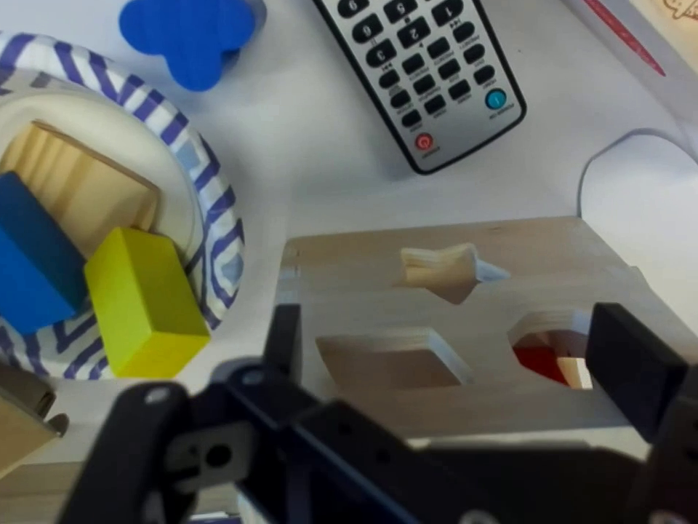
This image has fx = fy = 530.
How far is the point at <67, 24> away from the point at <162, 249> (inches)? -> Close to 3.7 inches.
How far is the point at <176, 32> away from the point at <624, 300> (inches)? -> Close to 6.7 inches.
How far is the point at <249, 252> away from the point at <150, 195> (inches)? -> Close to 2.0 inches.
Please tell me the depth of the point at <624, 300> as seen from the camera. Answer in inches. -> The depth is 7.1 inches.
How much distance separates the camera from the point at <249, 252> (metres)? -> I'd say 0.250 metres.
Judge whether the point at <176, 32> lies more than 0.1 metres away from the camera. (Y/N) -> Y
